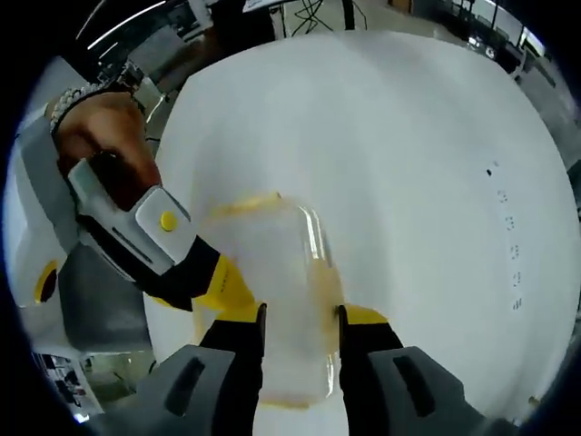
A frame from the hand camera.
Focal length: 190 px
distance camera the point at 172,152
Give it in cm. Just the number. 29.9
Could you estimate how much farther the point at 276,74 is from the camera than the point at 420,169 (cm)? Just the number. 9.8
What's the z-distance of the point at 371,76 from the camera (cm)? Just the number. 25.5
